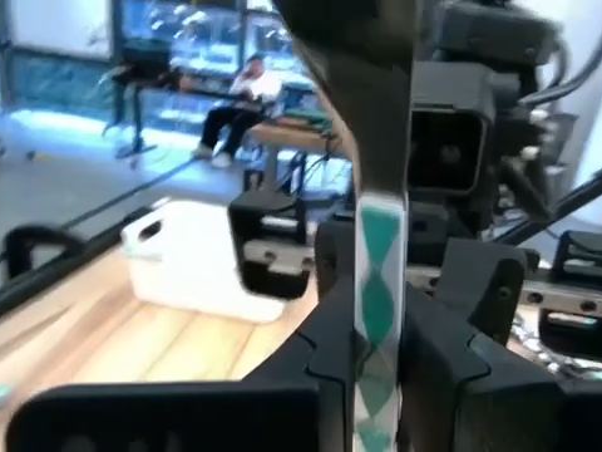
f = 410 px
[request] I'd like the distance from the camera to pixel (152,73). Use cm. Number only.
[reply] 357.2
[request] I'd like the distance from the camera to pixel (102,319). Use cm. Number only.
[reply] 43.0
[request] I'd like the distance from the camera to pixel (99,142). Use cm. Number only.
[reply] 390.1
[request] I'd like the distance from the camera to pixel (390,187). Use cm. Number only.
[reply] 6.9
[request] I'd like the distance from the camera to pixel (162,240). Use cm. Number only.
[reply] 48.8
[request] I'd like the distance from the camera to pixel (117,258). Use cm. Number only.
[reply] 54.6
